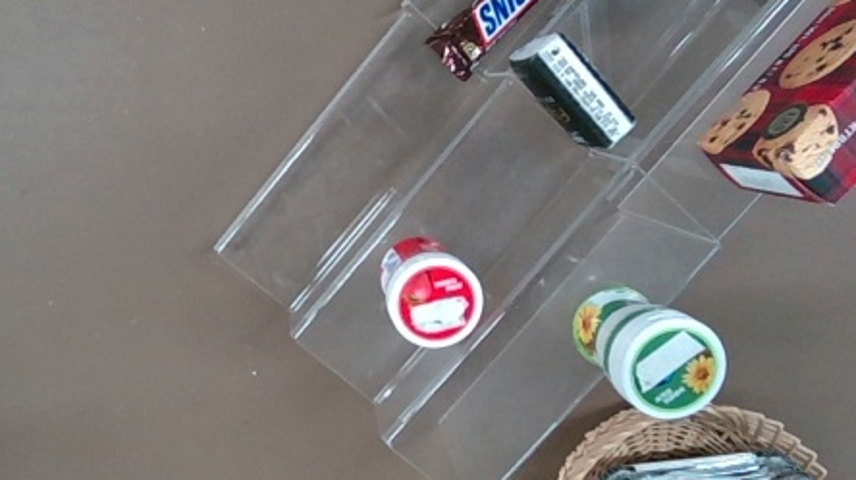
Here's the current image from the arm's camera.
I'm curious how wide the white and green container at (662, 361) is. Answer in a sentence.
It's about 5.0 cm across.

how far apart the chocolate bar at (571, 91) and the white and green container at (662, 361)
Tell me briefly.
Somewhere around 15.3 cm.

